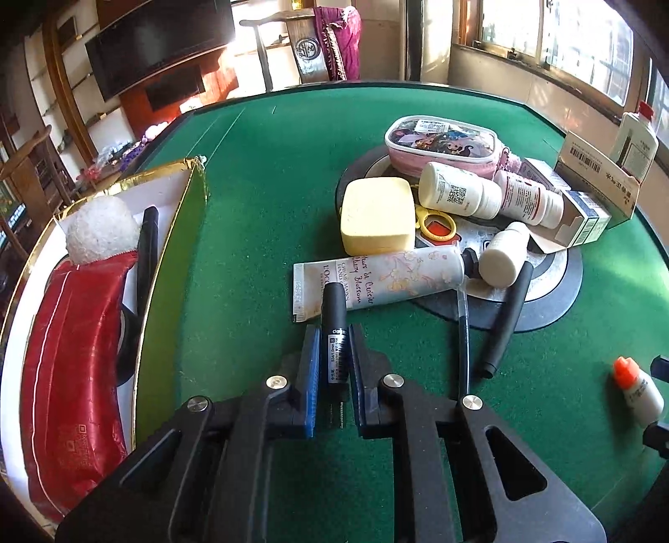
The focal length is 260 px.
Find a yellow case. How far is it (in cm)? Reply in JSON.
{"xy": [376, 217], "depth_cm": 14.9}
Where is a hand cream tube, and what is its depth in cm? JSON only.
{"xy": [376, 276], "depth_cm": 13.5}
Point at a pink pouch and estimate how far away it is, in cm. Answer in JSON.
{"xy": [448, 146], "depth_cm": 16.8}
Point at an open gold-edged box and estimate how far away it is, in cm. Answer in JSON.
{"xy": [167, 259], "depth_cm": 12.9}
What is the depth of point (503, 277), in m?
0.125
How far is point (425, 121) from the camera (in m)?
0.196
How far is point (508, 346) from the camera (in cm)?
11.6
